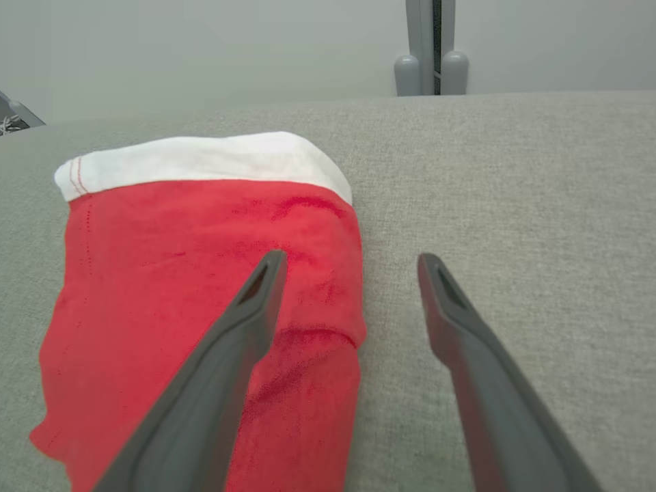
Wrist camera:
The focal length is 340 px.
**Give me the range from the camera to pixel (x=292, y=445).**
4.4 in

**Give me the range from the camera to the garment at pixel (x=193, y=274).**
5.9 in

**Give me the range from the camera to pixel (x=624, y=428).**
4.5 in

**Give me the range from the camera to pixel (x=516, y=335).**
5.5 in

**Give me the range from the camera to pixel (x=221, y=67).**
23.4 in

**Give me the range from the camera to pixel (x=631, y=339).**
5.0 in

